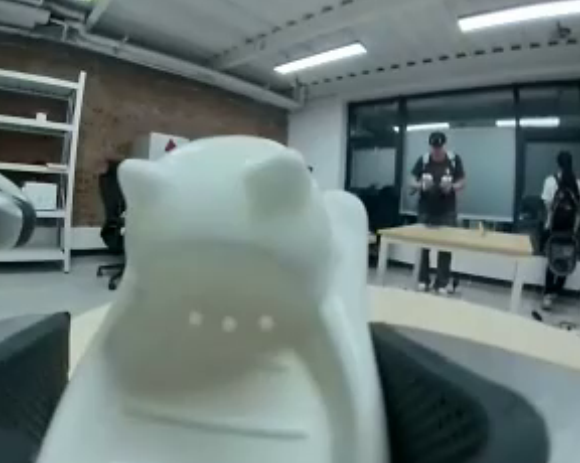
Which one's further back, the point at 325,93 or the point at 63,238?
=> point at 325,93
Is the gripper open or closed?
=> Open, around a white object
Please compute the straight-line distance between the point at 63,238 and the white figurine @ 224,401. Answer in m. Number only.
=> 3.50
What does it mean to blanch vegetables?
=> Boil briefly, then cool in ice water
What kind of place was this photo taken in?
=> It was taken in an indoor workspace with a brick wall, metal shelves and strip lights on the ceiling.
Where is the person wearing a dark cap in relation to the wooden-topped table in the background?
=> The person in the dark cap is standing behind the wooden-topped table.
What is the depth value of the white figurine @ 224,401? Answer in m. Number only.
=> 0.08
